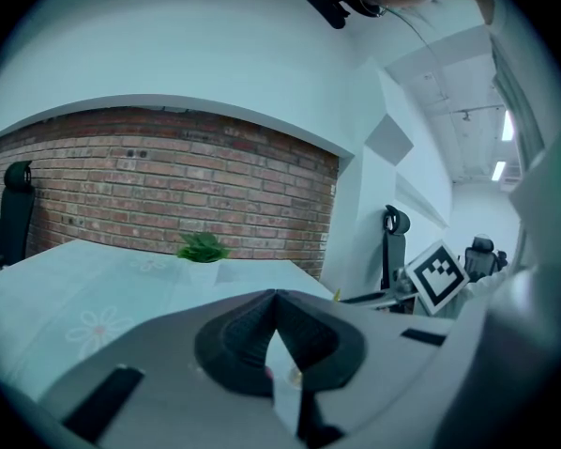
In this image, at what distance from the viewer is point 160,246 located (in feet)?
1.695

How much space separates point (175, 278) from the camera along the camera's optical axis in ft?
1.269

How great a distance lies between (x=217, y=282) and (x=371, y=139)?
3.296 feet

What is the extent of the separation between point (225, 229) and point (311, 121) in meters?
0.660

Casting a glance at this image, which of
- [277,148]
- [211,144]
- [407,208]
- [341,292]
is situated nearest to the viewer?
[211,144]

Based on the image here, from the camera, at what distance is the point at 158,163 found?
46.5cm

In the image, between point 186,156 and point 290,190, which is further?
point 290,190

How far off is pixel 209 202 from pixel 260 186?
249mm

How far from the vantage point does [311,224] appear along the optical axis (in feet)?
2.677

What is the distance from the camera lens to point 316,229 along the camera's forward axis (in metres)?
0.835

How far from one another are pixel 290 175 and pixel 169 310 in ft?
2.410

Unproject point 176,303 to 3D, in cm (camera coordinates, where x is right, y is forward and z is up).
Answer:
(-26.6, 28.7, -20.7)

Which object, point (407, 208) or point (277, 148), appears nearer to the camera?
point (277, 148)

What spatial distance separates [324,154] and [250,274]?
77.5cm

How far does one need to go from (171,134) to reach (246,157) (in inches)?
14.41

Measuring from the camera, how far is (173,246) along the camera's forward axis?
54.1 centimetres

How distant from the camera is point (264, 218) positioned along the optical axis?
69.7 cm

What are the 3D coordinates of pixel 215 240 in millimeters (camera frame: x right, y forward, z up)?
(-210, 430, -54)

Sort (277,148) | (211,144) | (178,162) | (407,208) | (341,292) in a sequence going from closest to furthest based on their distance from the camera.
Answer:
(178,162)
(211,144)
(277,148)
(341,292)
(407,208)

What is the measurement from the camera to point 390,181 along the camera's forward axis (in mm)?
786

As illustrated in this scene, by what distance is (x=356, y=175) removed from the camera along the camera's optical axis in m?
0.711

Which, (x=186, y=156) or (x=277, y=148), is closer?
(x=186, y=156)

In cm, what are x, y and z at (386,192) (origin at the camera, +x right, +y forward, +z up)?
(67.6, 77.3, 20.4)
